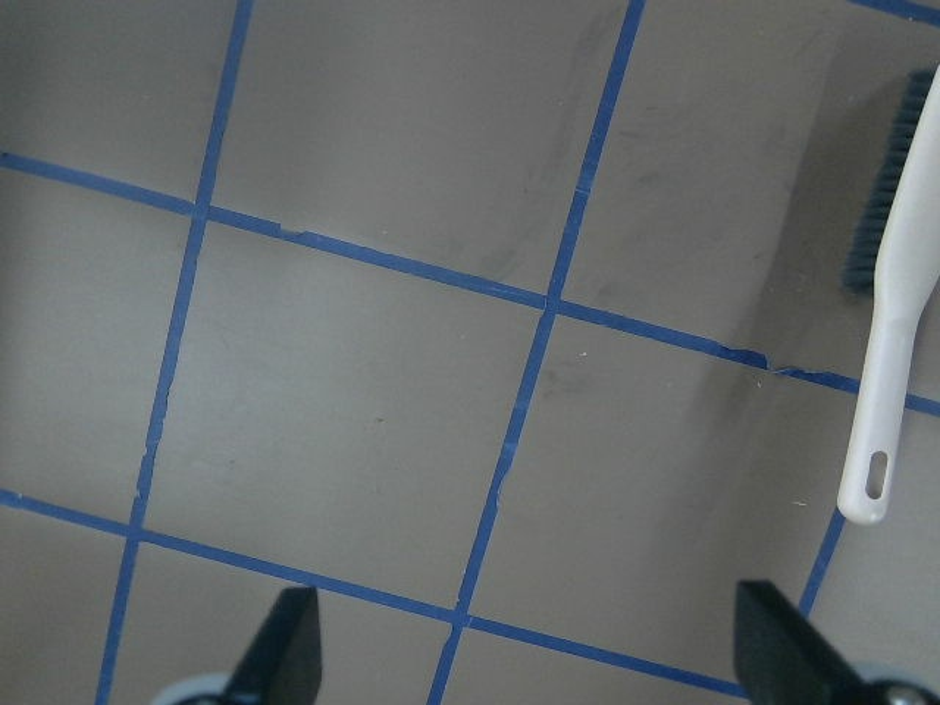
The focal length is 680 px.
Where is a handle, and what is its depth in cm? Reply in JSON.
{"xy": [879, 407], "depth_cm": 39.4}
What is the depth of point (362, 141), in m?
0.45
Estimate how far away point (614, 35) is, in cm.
43.6
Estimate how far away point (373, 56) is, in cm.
44.2
